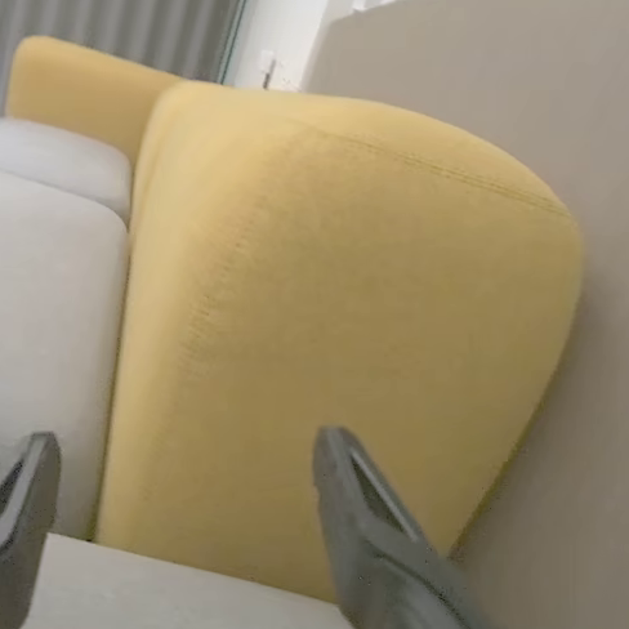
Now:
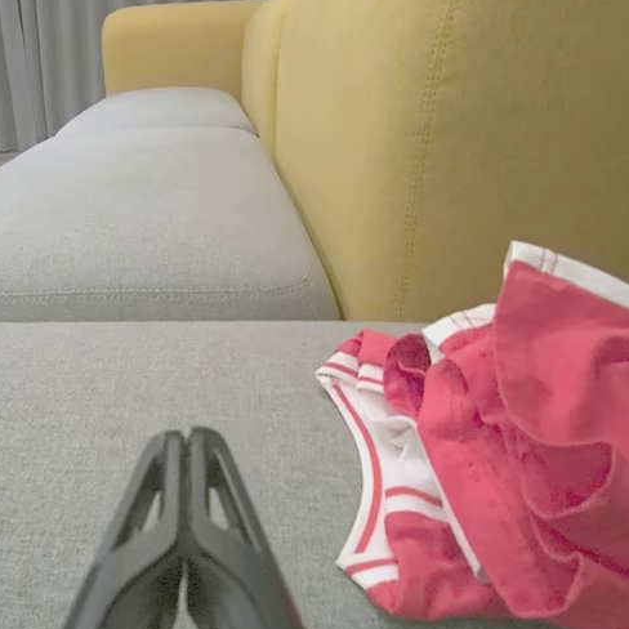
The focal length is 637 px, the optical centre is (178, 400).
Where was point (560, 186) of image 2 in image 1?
[312, 440]
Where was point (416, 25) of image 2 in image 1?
[209, 235]
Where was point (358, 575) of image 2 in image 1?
out of view
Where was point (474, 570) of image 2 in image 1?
out of view
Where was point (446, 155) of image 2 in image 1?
[208, 378]
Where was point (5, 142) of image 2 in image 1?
out of view
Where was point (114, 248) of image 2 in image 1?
out of view
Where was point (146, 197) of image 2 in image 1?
out of view
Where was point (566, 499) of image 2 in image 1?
out of view
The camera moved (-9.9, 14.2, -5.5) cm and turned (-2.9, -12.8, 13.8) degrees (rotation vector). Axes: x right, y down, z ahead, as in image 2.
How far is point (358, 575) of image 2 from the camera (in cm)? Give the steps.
Same point in image 1: out of view, so can't triangulate
Depth by eye ≈ 22.4 cm
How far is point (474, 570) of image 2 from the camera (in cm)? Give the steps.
Same point in image 1: out of view, so can't triangulate
Depth by eye ≈ 21.0 cm
